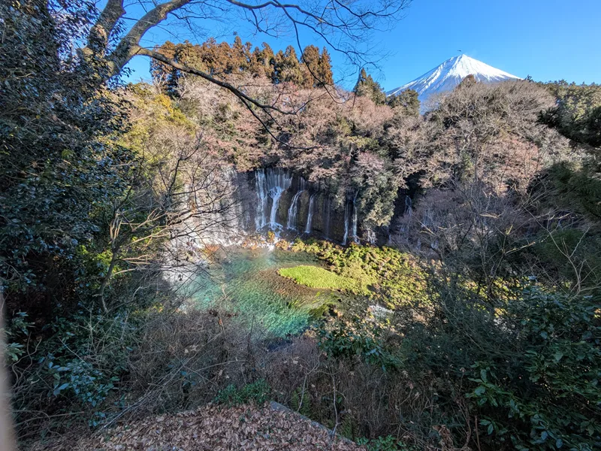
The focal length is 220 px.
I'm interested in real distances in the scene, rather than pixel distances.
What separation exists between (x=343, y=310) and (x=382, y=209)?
6.36 m

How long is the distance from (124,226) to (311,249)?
1058cm

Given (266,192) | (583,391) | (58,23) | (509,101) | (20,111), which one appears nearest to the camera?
(583,391)

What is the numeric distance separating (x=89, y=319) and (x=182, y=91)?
14.9 metres

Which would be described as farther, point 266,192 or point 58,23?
point 266,192

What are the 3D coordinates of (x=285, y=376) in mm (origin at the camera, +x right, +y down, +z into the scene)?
(-243, 2390, 3541)

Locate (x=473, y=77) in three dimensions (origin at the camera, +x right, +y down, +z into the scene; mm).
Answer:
(9911, -8449, 12836)

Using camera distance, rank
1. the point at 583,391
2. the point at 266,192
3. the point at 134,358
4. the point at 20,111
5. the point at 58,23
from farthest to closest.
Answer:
the point at 266,192 → the point at 134,358 → the point at 58,23 → the point at 20,111 → the point at 583,391

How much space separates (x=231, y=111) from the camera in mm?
14164

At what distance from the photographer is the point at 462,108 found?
35.6 feet

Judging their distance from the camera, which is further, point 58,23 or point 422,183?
point 422,183

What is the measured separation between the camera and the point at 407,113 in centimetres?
1284

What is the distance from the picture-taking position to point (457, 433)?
2.30m

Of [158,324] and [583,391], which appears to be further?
[158,324]

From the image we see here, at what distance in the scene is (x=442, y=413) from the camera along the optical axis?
2404 mm

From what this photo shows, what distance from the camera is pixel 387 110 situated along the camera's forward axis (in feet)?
42.5

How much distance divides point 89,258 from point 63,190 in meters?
1.54

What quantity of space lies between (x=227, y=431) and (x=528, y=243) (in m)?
7.15

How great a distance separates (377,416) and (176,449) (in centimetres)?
210

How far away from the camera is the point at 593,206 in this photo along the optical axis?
142 inches

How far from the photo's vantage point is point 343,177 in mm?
13461

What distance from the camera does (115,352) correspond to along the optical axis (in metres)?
3.07

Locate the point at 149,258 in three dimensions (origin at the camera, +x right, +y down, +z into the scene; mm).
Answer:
(-2802, 608, 4172)
